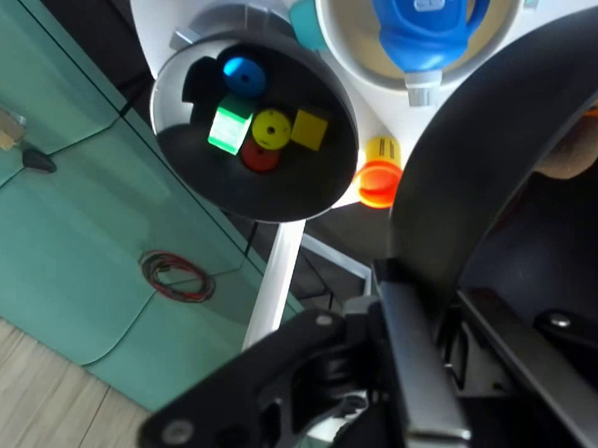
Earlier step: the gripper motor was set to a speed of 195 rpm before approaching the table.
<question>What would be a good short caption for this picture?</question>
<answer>Gripper above a tabletop with colorful toys</answer>
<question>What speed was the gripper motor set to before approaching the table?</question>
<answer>The gripper motor was set to 195 rpm.</answer>
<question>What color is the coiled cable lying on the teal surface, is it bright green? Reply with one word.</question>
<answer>Red</answer>
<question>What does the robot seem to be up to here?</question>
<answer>It seems to be picking up or sorting small colorful objects into containers.</answer>
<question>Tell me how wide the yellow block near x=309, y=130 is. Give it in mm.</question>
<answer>approx. 28 millimeters</answer>
